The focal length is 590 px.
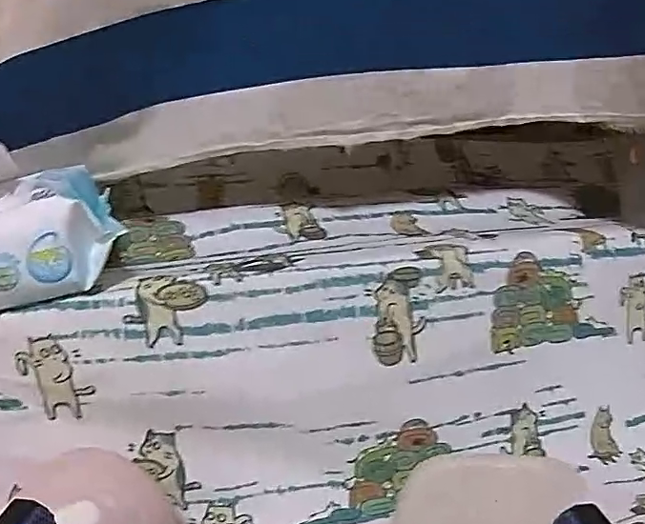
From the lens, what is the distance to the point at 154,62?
0.351m

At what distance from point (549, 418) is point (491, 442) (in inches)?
1.84

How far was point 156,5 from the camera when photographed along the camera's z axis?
1.091 ft

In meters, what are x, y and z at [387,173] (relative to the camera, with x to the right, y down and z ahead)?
(0.056, -0.076, 0.500)

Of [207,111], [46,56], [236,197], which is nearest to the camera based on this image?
[46,56]

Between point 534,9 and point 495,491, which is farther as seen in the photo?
point 534,9

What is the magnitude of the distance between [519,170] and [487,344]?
23.6cm

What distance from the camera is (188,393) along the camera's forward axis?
31.1cm

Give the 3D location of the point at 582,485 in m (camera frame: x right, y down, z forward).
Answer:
(0.090, 0.074, 0.177)

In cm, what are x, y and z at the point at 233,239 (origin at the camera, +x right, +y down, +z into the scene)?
(-6.0, -1.6, 39.8)

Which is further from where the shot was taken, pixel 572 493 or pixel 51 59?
pixel 51 59

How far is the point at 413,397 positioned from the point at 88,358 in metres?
0.191

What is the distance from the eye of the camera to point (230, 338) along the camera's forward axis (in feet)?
1.035

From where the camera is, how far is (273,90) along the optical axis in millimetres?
368

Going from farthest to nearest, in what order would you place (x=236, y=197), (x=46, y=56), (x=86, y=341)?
(x=236, y=197)
(x=46, y=56)
(x=86, y=341)

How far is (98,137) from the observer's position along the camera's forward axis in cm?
36.7

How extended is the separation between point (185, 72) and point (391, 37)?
0.134 metres

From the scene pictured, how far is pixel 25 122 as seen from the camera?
1.090 ft

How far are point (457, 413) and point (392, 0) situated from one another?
269 millimetres

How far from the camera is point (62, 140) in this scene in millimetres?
354

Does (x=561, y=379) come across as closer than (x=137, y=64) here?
No

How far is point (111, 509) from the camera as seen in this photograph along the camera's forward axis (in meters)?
0.228

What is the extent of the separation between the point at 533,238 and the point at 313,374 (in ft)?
0.564
